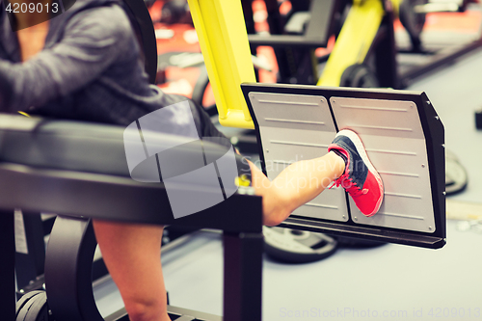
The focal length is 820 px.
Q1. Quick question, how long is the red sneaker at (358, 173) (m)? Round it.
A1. ~0.3 metres

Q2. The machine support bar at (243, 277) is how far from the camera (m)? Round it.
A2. ~1.9 metres

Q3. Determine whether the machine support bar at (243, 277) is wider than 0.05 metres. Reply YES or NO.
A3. YES

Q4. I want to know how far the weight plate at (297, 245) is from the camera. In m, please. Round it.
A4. ~3.1 metres

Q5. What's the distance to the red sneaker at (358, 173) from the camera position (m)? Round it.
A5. ~2.4 metres

